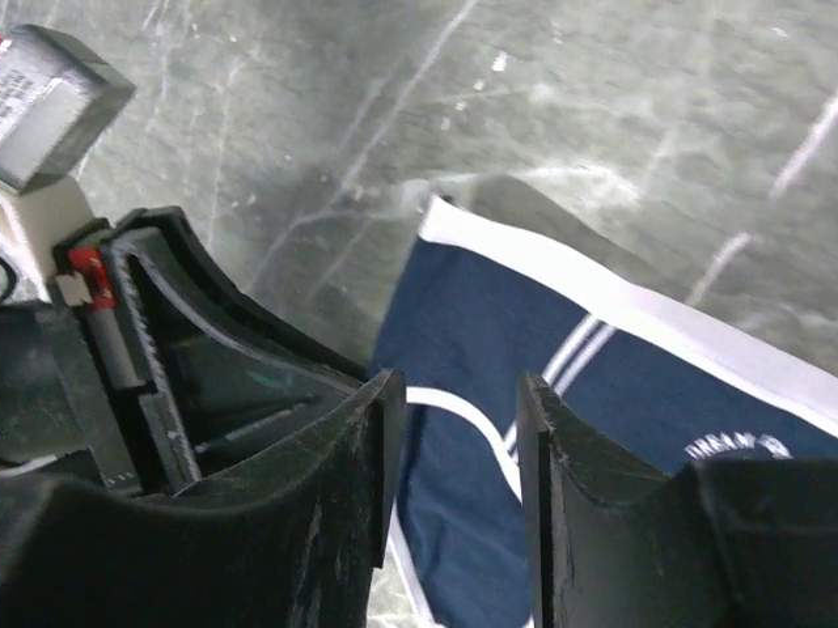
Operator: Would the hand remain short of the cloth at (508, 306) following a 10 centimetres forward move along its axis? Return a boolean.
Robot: false
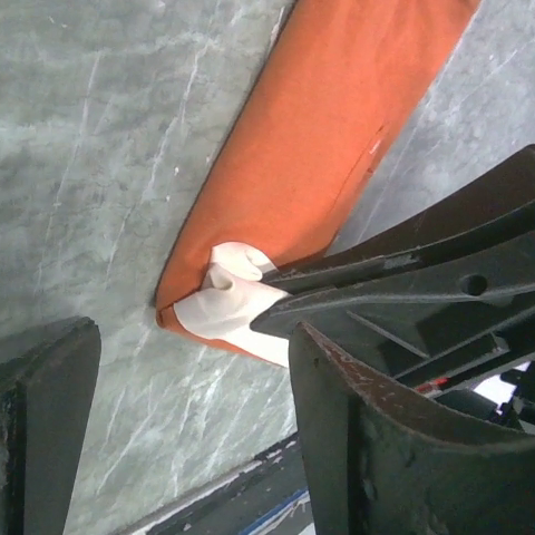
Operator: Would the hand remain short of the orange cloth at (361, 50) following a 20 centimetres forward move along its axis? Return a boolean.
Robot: false
